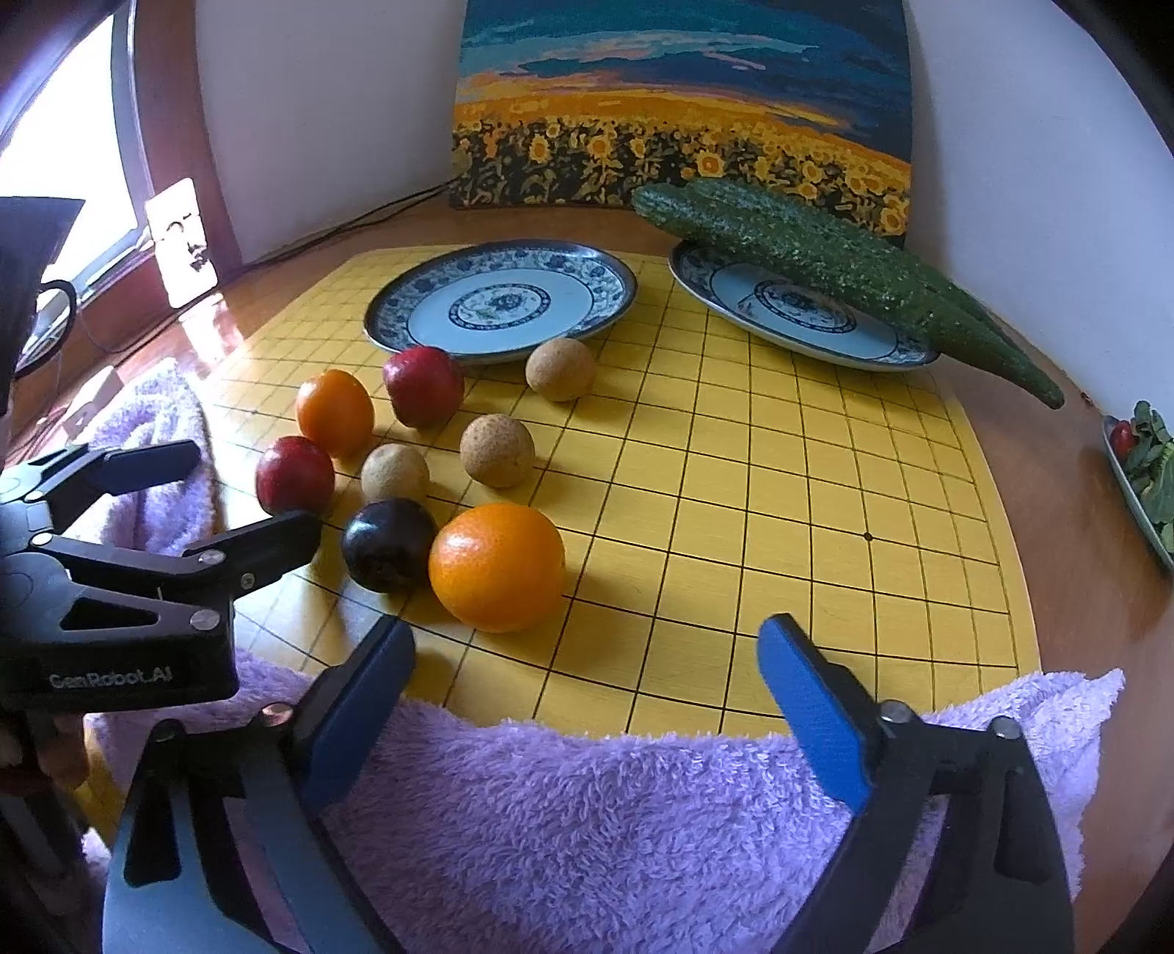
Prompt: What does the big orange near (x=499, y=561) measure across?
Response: 3.4 cm

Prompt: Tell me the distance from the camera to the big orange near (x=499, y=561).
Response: 10.2 cm

